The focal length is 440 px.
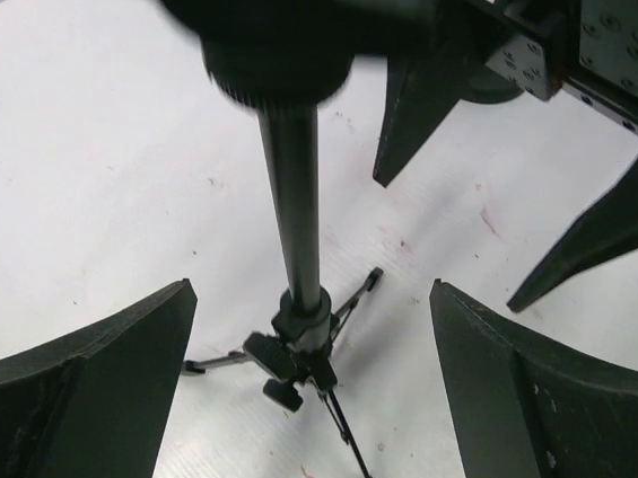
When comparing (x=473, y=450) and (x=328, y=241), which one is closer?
(x=473, y=450)

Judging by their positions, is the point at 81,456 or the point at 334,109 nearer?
the point at 81,456

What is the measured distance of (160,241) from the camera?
0.361 m

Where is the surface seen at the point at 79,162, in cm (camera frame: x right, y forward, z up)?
(-21.2, 39.5, 6.8)

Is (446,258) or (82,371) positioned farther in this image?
(446,258)

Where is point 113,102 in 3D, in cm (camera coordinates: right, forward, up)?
(-19.8, 42.7, 13.2)

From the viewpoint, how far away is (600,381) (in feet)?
0.223

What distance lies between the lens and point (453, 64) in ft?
0.658

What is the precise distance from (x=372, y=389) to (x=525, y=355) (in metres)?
0.241

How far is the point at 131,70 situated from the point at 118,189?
0.143 m

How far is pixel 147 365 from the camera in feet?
0.375

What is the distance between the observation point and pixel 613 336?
32.7 centimetres

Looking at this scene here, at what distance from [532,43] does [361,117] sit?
0.263m

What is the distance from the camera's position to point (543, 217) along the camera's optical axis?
1.223 feet

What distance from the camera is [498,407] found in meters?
0.092

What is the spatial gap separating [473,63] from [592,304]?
0.233m

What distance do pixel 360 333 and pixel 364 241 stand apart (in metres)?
0.076

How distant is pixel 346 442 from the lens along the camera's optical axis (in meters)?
0.290

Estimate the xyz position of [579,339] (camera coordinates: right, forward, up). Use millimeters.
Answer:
(197, 326, -76)

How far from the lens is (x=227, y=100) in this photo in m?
0.427

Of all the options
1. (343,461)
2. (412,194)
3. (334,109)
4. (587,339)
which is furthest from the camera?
(334,109)

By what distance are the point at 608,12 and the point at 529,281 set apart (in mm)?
96

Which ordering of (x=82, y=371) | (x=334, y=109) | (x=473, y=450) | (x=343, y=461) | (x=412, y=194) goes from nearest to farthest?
(x=82, y=371) < (x=473, y=450) < (x=343, y=461) < (x=412, y=194) < (x=334, y=109)
